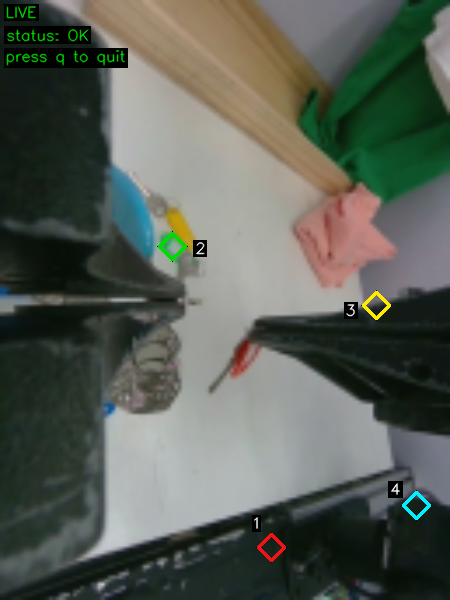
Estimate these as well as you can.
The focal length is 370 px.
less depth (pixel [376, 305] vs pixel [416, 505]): pixel [376, 305]
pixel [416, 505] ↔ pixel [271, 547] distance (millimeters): 150
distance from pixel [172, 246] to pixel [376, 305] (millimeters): 246
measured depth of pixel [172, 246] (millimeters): 368
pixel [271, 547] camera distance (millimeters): 356
